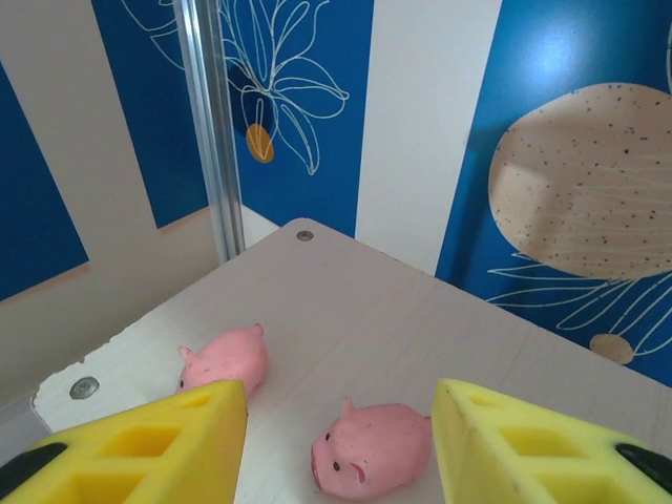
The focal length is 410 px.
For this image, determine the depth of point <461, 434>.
Around 2.9 inches.
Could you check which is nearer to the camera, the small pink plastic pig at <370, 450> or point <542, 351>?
It looks like the small pink plastic pig at <370, 450> is nearer.
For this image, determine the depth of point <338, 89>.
I'd estimate 18.2 inches.
